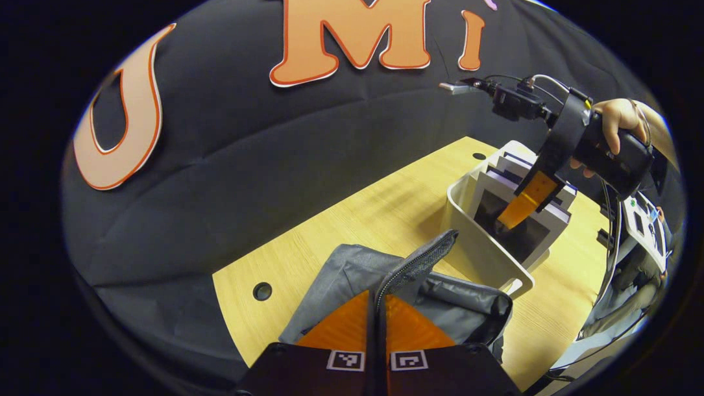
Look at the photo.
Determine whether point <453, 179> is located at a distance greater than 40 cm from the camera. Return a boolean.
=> True
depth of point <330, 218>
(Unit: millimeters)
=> 571 mm.
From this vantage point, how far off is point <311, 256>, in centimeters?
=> 48.3 cm.
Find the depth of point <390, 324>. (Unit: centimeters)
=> 8.9 cm.
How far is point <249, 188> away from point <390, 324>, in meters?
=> 0.396 m.
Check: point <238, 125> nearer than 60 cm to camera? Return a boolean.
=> True
